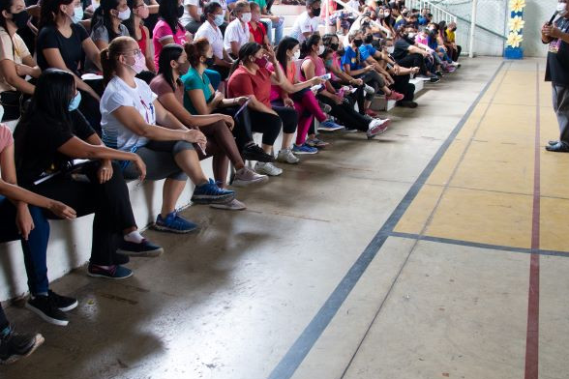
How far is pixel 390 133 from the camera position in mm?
7056

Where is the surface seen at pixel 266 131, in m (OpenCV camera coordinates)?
(-0.16, -0.54, 5.29)

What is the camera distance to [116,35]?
4.98m

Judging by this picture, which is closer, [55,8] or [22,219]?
[22,219]

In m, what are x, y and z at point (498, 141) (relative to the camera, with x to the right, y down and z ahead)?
(2.41, -0.54, 6.59)

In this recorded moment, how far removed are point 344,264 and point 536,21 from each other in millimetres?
17284

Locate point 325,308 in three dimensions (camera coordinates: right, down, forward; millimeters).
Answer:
(204, 596, 2941)

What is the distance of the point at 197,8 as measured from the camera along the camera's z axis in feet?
23.1

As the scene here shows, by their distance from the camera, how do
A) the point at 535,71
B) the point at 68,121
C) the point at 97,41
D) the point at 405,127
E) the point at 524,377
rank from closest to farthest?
the point at 524,377, the point at 68,121, the point at 97,41, the point at 405,127, the point at 535,71

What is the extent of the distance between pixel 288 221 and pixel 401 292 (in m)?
1.22

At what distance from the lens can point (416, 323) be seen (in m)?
2.80

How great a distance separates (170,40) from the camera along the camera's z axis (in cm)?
567

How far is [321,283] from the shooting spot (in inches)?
126

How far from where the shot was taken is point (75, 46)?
4366 mm

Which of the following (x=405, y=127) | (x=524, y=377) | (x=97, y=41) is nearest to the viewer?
(x=524, y=377)

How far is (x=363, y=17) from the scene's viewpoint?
9582mm

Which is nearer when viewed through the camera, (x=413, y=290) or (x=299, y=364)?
(x=299, y=364)

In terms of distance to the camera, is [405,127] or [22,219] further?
[405,127]

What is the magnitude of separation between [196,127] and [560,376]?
291cm

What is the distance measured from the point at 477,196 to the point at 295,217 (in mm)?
1540

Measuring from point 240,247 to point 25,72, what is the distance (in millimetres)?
1999

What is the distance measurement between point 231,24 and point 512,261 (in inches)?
173

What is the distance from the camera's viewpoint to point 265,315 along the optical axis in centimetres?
288
